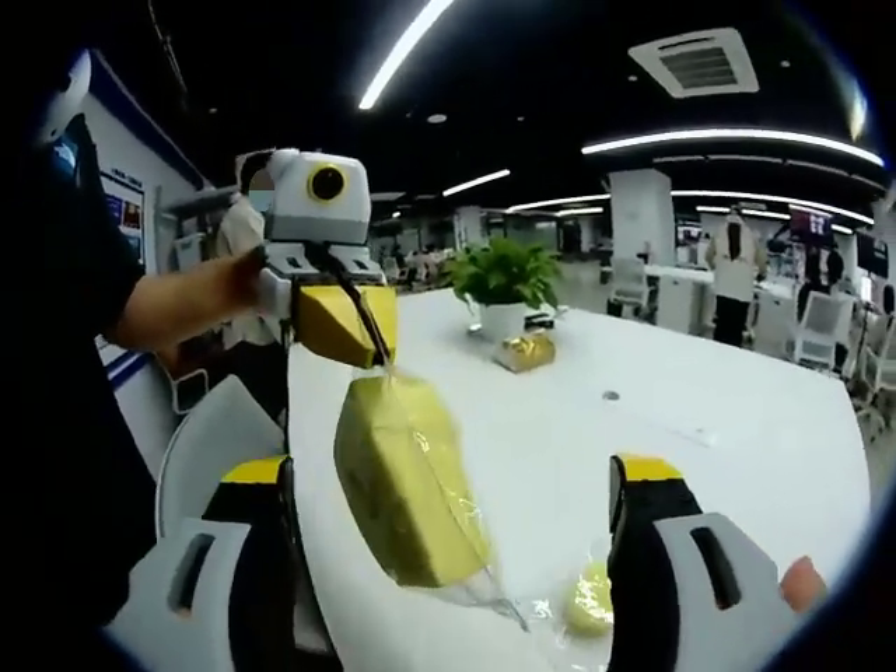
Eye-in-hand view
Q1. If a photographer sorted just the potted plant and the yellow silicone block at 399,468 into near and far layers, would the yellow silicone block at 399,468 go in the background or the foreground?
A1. the foreground

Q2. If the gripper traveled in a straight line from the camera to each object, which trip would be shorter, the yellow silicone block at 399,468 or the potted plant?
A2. the yellow silicone block

